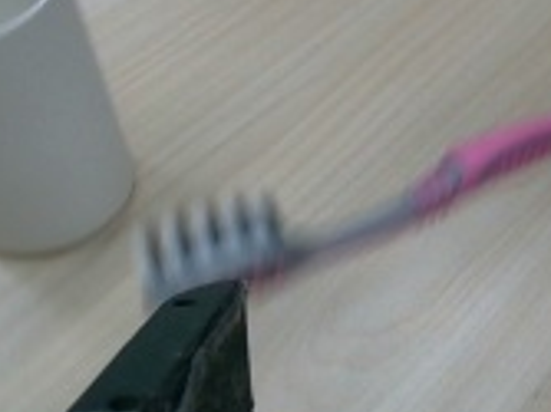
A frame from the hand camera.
Distance between the bristles located at [212, 238] and the spot at pixel [334, 179] please
Reply in plain English. -> Somewhere around 17.0 cm.
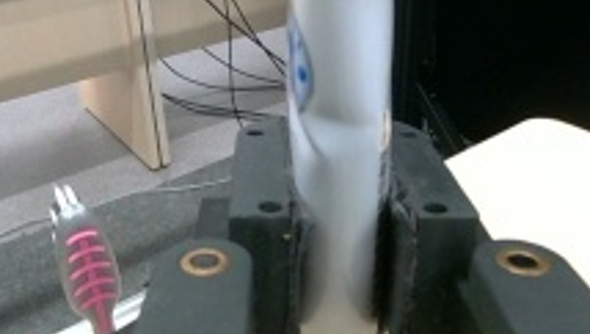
Distance between the tube located at [340, 53] and the spot at pixel [494, 252] please
Reply in plain English. -> Somewhere around 3.2 cm.
